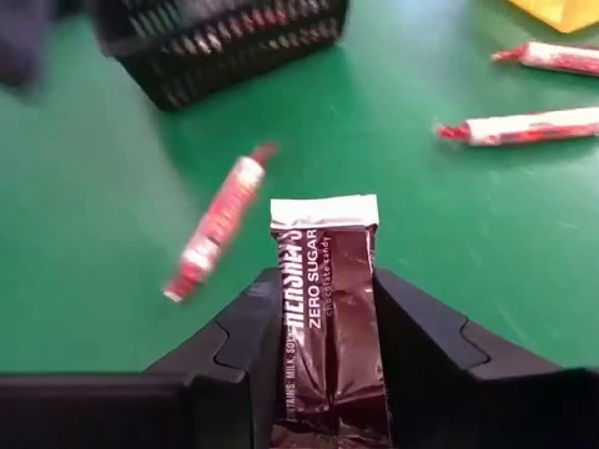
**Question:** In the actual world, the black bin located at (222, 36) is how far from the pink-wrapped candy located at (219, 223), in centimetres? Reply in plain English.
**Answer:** 11.1 cm

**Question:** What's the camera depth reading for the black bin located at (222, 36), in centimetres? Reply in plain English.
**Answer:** It's roughly 22.6 cm from the lens.

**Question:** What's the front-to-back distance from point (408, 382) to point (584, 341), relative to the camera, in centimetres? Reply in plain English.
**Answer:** It's 6.8 cm deeper.

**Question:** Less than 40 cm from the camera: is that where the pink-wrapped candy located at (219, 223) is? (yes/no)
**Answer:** yes

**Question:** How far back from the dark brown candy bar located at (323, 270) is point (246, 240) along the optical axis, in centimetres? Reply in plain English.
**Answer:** Point (246, 240) is 8.8 cm farther back.

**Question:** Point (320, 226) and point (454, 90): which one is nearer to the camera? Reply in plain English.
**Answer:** It looks like point (320, 226) is nearer.

